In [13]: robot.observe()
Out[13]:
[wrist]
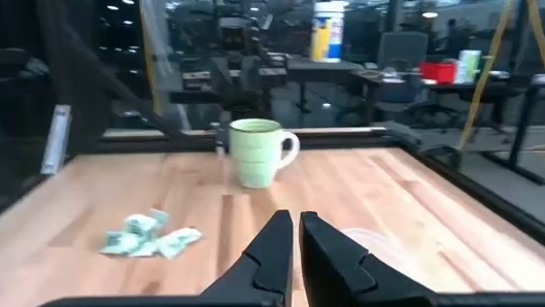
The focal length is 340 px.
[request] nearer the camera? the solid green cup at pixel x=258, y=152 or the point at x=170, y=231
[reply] the point at x=170, y=231
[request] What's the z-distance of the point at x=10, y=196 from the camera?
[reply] 21.0 inches
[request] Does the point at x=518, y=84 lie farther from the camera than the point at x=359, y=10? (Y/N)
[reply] N
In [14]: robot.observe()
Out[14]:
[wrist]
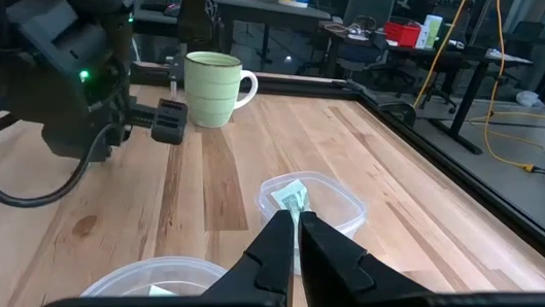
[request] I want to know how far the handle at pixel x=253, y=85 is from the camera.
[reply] 22.3 inches
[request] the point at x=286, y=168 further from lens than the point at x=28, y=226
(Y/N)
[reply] Y
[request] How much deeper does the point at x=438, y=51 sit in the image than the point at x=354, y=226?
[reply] 93.6 inches
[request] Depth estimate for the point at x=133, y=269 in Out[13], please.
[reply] 14.3 inches
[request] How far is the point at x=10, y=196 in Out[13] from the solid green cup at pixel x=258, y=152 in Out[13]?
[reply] 16.4 inches
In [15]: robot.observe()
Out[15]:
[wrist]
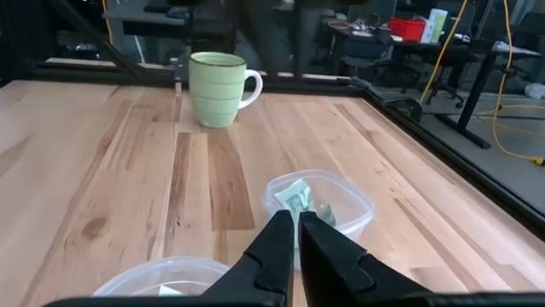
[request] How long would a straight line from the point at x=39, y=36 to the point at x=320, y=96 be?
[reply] 24.3 inches
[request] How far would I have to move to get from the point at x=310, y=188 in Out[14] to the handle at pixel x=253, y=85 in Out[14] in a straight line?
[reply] 11.2 inches
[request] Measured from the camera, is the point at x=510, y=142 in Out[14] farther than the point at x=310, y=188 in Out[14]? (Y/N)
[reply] Y
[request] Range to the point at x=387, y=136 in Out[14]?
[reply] 24.5 inches
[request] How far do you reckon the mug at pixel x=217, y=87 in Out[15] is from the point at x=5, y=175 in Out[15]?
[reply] 11.3 inches
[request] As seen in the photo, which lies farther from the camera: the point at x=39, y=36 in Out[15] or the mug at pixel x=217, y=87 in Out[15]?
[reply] the point at x=39, y=36 in Out[15]
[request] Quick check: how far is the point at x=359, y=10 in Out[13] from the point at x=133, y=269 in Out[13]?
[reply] 153.8 inches
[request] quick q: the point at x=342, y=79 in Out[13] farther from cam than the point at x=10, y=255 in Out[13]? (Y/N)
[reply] Y
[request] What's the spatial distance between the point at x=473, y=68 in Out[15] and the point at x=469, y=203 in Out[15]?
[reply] 157.1 inches
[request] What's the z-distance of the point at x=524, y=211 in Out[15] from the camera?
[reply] 16.0 inches
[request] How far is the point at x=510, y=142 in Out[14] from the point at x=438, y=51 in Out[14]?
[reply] 59.9 inches
